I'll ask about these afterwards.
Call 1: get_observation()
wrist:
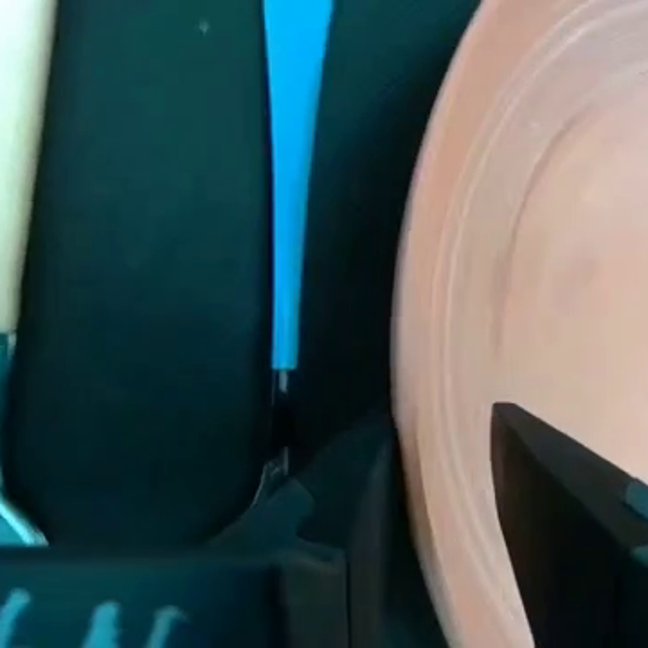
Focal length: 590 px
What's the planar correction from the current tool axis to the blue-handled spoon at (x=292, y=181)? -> 2.8 cm to the left and 4.2 cm up, then it's aligned.
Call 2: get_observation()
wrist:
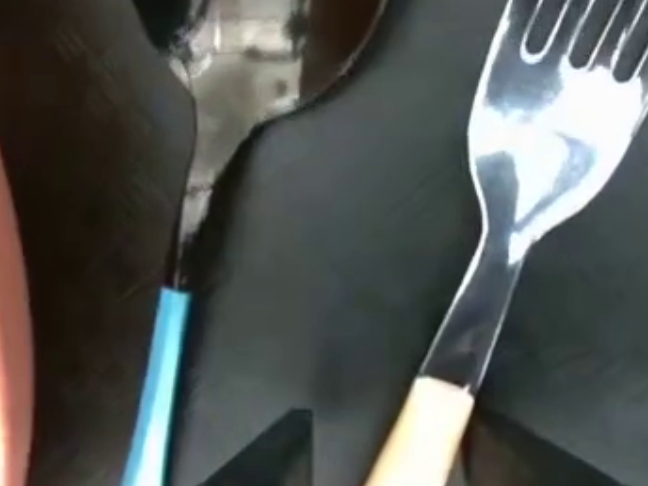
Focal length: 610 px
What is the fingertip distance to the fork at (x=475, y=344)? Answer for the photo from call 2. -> 2.2 cm in a straight line.
